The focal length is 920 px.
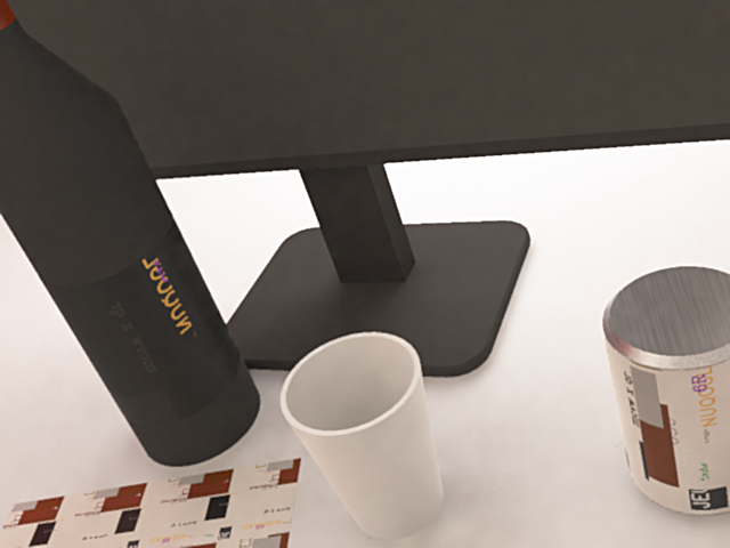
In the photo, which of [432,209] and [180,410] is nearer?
[180,410]

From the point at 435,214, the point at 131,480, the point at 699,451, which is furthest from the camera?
the point at 435,214

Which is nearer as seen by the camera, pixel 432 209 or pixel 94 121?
pixel 94 121

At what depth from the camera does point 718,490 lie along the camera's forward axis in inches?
17.93

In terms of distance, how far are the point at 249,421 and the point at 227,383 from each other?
1.50 inches

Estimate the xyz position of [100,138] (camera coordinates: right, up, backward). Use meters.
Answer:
(-0.143, 0.073, -0.501)

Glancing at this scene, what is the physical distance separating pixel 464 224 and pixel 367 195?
0.369 feet

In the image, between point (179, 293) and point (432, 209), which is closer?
point (179, 293)

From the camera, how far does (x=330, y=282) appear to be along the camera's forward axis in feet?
2.371

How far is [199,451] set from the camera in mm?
609

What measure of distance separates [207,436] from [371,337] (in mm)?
159

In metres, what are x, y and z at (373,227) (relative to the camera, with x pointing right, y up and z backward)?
(0.006, 0.034, -0.670)

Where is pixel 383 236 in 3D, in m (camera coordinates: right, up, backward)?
(0.014, 0.027, -0.672)

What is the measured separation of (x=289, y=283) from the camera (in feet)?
2.422

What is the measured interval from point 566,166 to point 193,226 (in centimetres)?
35.3

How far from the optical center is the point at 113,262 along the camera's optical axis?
525 millimetres

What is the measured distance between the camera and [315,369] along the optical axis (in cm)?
51.4

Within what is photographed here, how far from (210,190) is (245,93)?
328 millimetres

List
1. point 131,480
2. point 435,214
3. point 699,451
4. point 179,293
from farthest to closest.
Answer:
point 435,214, point 131,480, point 179,293, point 699,451

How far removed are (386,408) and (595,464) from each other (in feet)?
0.400

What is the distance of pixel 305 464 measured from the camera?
0.585 m

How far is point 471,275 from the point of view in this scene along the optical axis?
676 mm

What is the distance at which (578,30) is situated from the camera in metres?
0.512
